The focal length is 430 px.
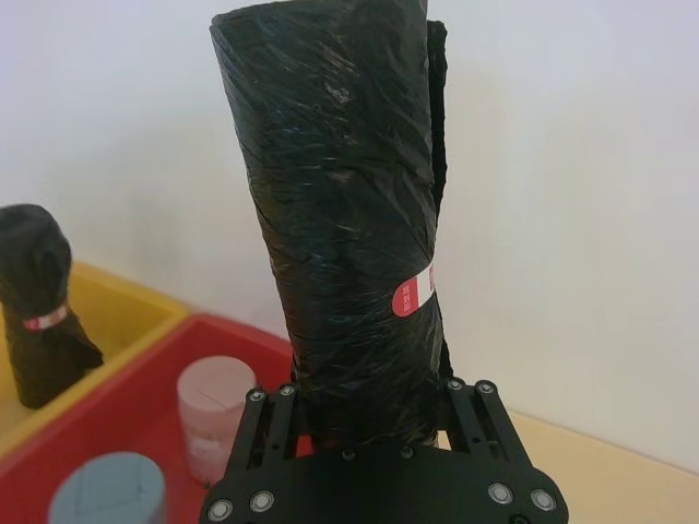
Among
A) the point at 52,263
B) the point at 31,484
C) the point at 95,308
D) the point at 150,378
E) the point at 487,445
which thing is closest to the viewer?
the point at 487,445

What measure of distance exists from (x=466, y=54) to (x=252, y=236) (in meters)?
0.192

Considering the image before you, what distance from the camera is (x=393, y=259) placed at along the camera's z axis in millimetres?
109

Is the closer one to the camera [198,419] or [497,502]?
[497,502]

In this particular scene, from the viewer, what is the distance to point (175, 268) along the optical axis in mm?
367

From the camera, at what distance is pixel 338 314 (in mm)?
114

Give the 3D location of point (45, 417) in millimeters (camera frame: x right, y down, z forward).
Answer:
(-182, 93, 253)

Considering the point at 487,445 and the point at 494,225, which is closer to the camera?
the point at 487,445

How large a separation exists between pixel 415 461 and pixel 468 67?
0.659 feet

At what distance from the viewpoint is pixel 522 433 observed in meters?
0.297

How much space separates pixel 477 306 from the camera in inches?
11.26

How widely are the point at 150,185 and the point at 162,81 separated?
0.270 ft

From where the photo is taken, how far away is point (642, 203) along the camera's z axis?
22.7 cm

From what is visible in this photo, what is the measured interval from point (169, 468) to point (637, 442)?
0.324 m

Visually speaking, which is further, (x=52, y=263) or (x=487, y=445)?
(x=52, y=263)

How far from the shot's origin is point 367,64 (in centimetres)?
8.7

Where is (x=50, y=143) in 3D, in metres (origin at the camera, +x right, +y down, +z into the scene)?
(-0.254, -0.100, 0.358)

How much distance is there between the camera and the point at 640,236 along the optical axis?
0.768 feet

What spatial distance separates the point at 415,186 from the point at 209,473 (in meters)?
0.272

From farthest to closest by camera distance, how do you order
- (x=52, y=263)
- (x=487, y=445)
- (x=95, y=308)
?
(x=95, y=308) > (x=52, y=263) > (x=487, y=445)

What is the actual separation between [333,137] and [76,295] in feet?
1.290

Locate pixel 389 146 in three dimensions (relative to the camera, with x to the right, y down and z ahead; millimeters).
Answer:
(9, -26, 97)

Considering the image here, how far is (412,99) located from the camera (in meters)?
0.097
